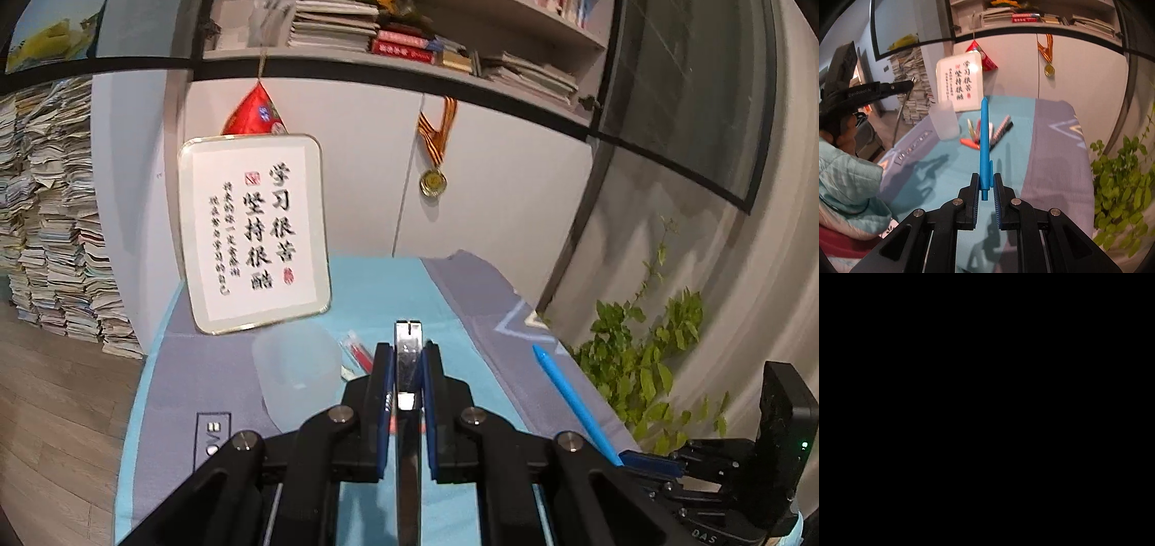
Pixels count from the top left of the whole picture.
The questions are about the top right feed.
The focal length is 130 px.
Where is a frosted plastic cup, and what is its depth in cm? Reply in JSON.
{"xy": [944, 119], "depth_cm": 32.0}
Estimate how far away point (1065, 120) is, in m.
0.361
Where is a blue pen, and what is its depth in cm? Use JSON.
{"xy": [984, 134], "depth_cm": 14.6}
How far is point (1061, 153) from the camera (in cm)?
26.6
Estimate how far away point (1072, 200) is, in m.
0.177
